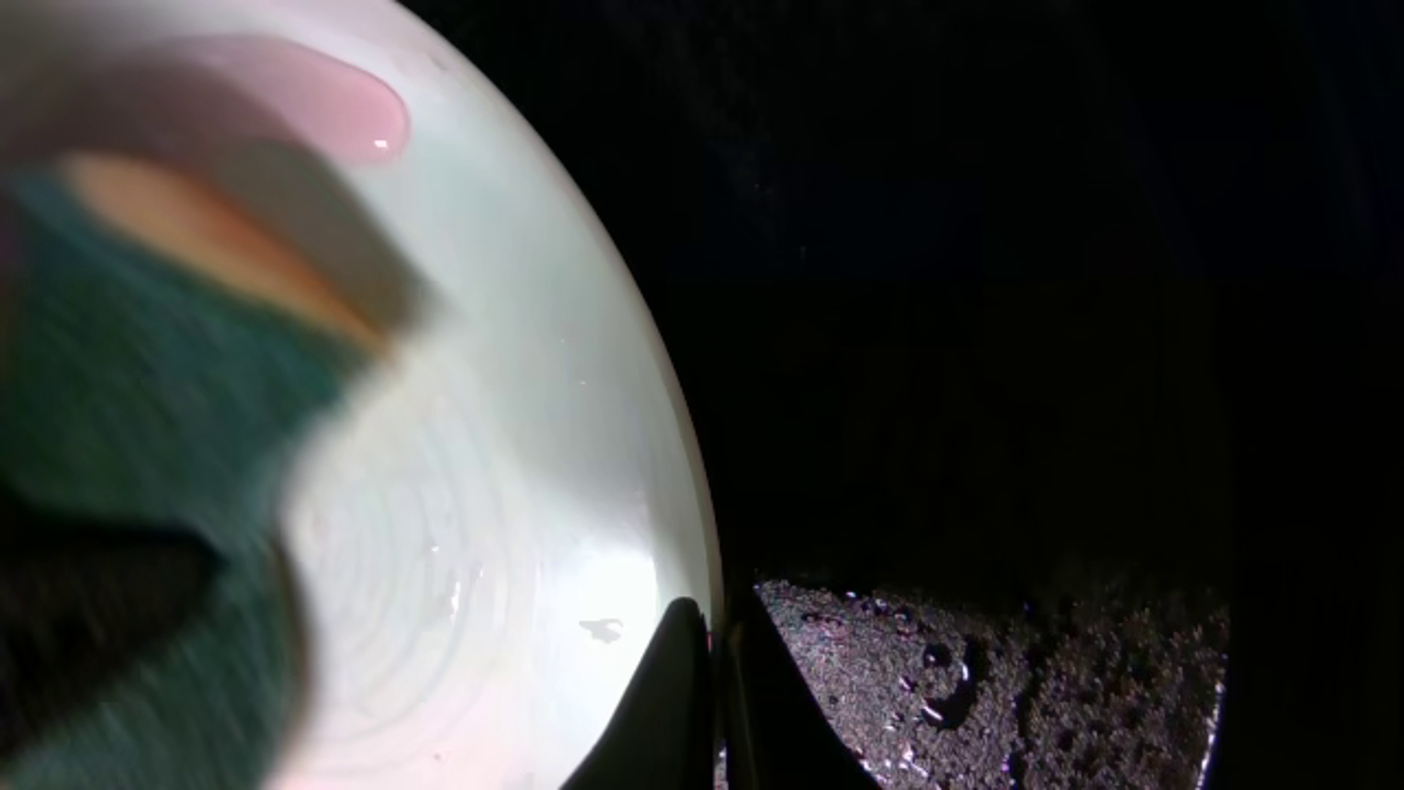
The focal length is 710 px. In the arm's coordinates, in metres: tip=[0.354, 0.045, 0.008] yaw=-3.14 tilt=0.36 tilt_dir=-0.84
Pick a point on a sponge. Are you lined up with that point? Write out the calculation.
Sponge: pixel (183, 343)
Going straight down, the gripper lands at: (717, 608)
Error right in the image: about -0.096 m
Error up in the image: about 0.037 m
Image right, in the arm's axes = (cos(yaw), sin(yaw)) = (cos(-3.14), sin(-3.14)) = (-1.000, -0.002)
Image up, in the arm's axes = (-sin(yaw), cos(yaw)) = (0.002, -1.000)
Move = error right * image right + error up * image up = -0.096 * (-1.000, -0.002) + 0.037 * (0.002, -1.000) = (0.096, -0.037) m
Goal = tip + move = (0.354, 0.045) + (0.096, -0.037) = (0.450, 0.008) m
Distance to move = sqrt(0.096^2 + (-0.037)^2) = 0.103 m
Lined up (within 0.02 m)? 0.103 >= 0.02, so no
